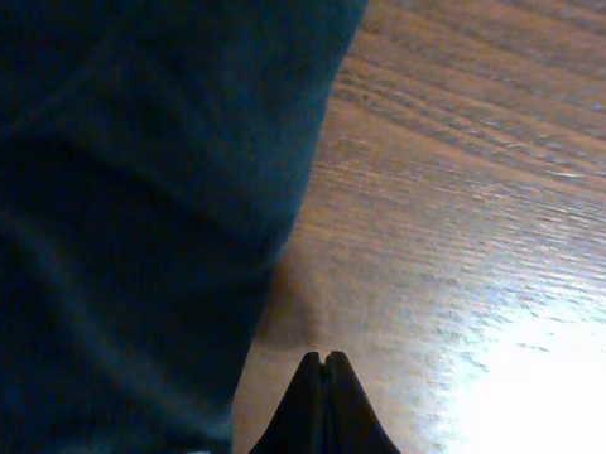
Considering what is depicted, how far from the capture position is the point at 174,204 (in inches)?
3.65

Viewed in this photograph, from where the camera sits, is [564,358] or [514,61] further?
[564,358]

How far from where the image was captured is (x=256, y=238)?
95 millimetres

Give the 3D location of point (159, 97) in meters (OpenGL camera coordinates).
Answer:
(-0.029, 0.027, -0.086)

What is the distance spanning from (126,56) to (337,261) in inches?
2.46

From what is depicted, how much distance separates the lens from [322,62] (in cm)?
8.3

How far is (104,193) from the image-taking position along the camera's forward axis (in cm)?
9.2

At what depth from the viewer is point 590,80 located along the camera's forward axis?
0.274ft

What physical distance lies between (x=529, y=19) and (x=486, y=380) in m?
0.089

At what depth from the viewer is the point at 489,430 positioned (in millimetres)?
113

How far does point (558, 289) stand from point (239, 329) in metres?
0.081

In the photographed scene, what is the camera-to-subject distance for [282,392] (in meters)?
0.110

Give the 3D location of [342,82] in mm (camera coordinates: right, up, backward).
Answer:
(8, 30, -85)

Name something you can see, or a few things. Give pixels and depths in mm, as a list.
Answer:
- dark garment (90, 227): 94 mm

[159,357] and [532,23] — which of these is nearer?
[532,23]

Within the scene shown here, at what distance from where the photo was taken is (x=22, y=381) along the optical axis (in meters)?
0.104

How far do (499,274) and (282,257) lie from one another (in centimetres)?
5.3
